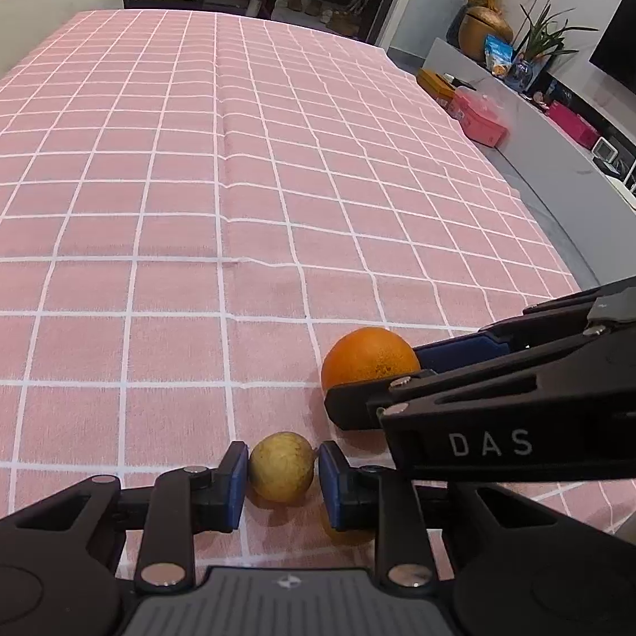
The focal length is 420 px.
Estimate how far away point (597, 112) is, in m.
1.290
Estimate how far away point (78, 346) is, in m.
0.182
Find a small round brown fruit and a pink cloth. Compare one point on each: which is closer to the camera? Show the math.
Small round brown fruit: at (281, 463), depth ≈ 14.4 cm
Pink cloth: at (121, 274), depth ≈ 21.1 cm
Comparison: 14.4 < 21.1
Answer: small round brown fruit
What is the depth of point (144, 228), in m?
0.234
